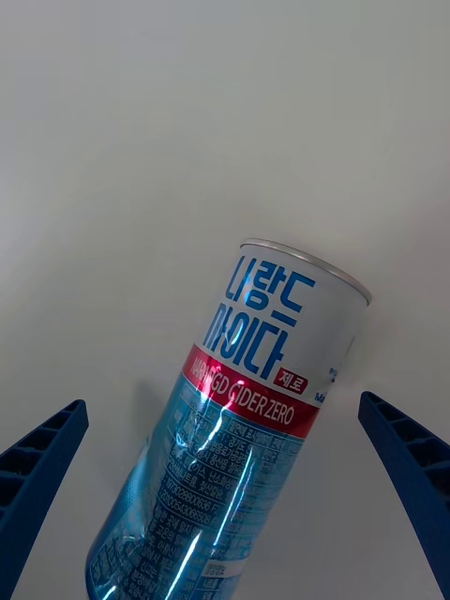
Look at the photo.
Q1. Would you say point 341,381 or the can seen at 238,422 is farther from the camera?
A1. point 341,381

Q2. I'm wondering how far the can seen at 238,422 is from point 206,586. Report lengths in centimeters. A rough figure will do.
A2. 5

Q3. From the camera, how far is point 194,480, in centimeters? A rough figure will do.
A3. 11

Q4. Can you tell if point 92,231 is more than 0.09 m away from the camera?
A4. yes

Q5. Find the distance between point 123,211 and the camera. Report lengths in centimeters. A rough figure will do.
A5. 19

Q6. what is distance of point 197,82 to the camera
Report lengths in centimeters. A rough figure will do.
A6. 19

